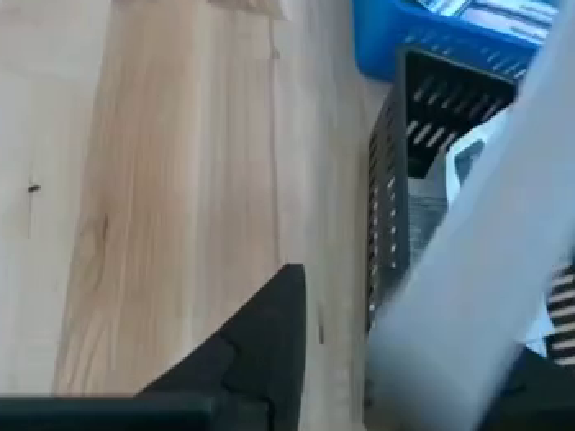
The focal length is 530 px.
Which is further off, the spot at <154, 10> or the spot at <194, 230>?
spot at <154, 10>
Work out how far the spot at <194, 230> is from the spot at <84, 276>. [m]
0.043
What's the camera depth reading for the spot at <84, 276> (m)?
0.185
In this photo, does the spot at <511, 46> lie less than 0.18 m from the point the shot was taken from?
No
Compute the depth of the spot at <30, 54> in camera coordinates. [m]
0.213
Estimate the distance from the camera to the spot at <74, 143>. [m]
0.204
The spot at <20, 258> is how far from the camera (m)?
0.181
Tell me the distance between the spot at <20, 258> and the spot at <74, 143>. [m]
0.049
